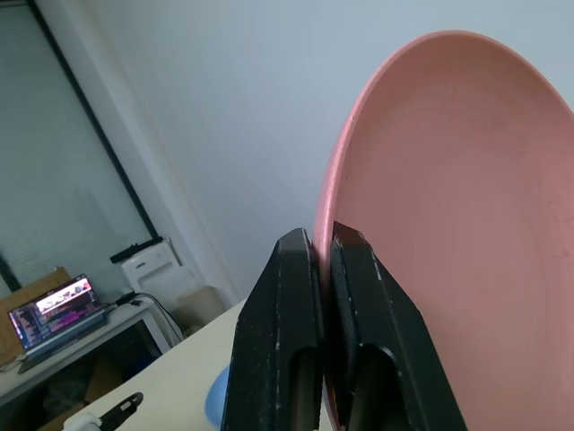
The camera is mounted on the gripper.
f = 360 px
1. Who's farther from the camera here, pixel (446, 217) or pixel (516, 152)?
Pixel (516, 152) is further.
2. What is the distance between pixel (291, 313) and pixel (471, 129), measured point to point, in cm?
It's about 13.5 cm.
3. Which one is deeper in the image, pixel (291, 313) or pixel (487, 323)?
That would be pixel (487, 323).
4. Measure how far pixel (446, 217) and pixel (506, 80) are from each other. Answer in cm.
Just about 6.9 cm.
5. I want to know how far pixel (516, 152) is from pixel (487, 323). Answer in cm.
Around 8.3 cm.
